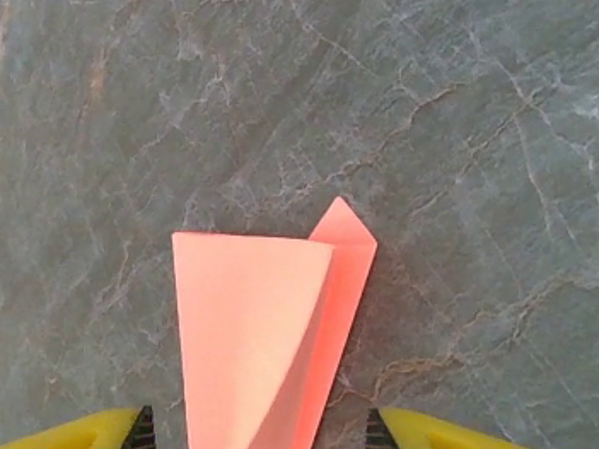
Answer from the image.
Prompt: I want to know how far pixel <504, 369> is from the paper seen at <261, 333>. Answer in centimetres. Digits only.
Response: 7.9

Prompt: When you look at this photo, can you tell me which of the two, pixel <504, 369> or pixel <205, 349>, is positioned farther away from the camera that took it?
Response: pixel <205, 349>

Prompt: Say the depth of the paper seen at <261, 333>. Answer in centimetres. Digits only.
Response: 20.8

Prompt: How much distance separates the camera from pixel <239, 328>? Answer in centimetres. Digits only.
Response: 21.5

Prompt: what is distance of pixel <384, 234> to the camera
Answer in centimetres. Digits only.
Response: 17.5

